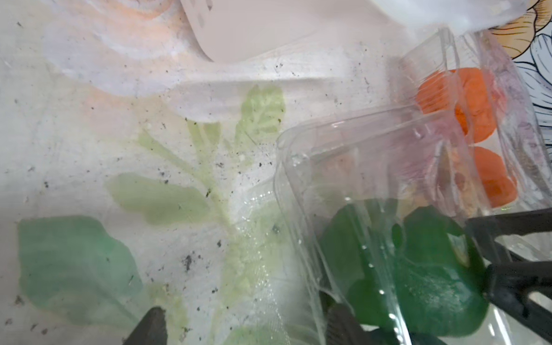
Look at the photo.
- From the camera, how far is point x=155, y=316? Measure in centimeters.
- Roughly 8.9 cm
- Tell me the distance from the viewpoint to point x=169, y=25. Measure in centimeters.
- Roughly 14.5 cm
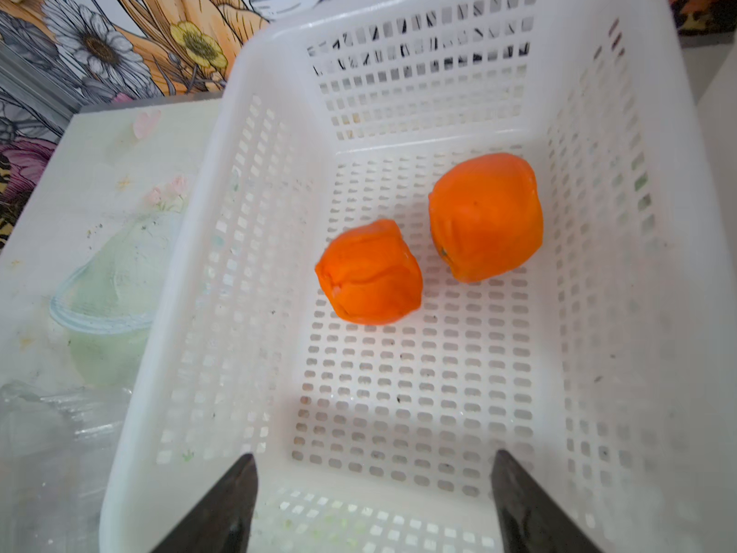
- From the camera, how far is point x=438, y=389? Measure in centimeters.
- Roughly 22.3 cm
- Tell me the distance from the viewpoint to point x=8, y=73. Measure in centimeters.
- Roughly 49.0 cm
